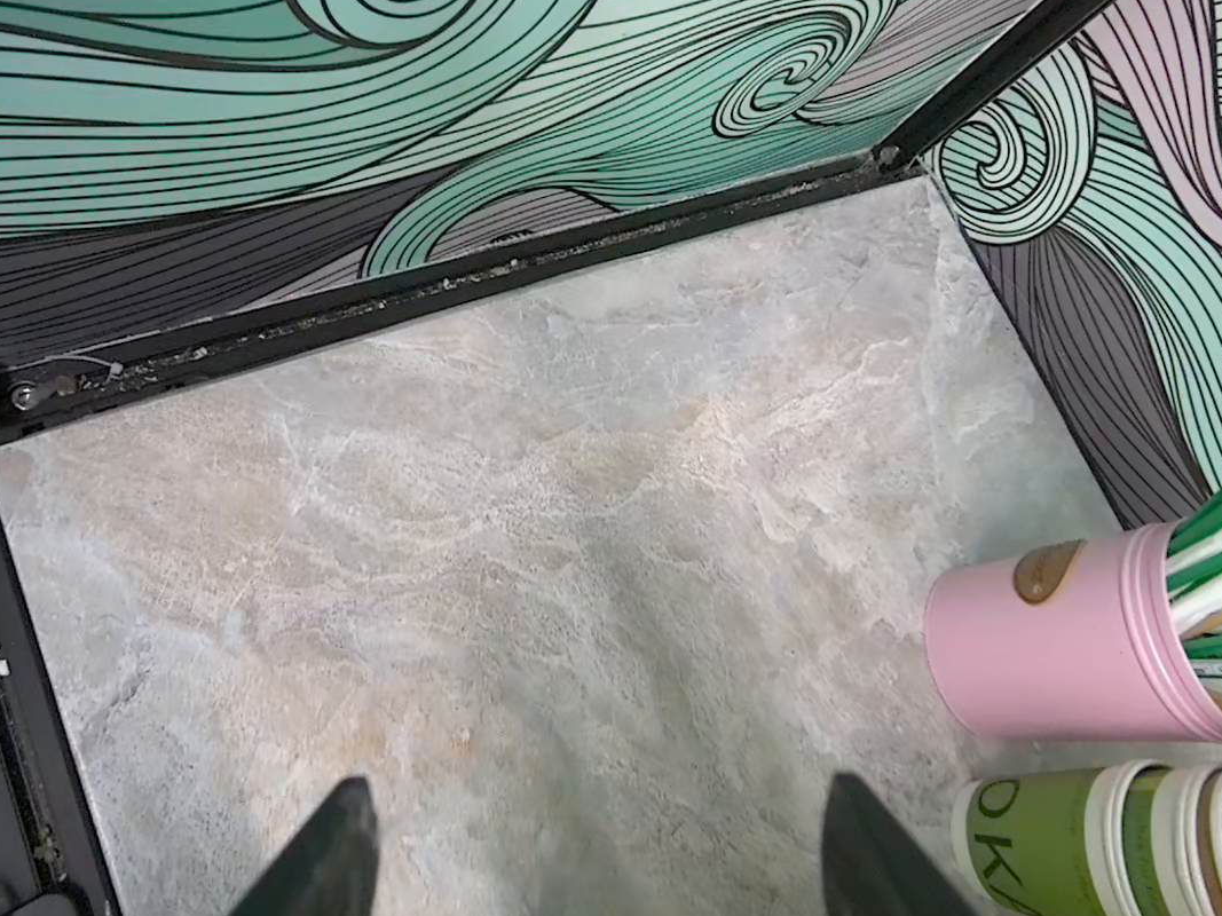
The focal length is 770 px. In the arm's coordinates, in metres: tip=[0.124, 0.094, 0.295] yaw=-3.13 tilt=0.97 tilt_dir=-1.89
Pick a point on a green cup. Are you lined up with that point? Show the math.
Green cup: at (1138, 853)
Spot straight below the gripper: (314, 753)
Error right in the image ≈ 0.368 m
Error up in the image ≈ -0.041 m
Image right, in the arm's axes = (cos(yaw), sin(yaw)) = (cos(-3.13), sin(-3.13)) = (-1.000, -0.012)
Image up, in the arm's axes = (-sin(yaw), cos(yaw)) = (0.012, -1.000)
Move = error right × image right + error up × image up = 0.368 × (-1.000, -0.012) + (-0.041) × (0.012, -1.000) = (-0.368, 0.037) m
Target = tip + move = (0.124, 0.094) + (-0.368, 0.037) = (-0.244, 0.131) m
Length of the move = √((-0.368)² + 0.037²) = 0.370 m
Lined up (within 0.02 m)? 0.370 ≥ 0.02, so no
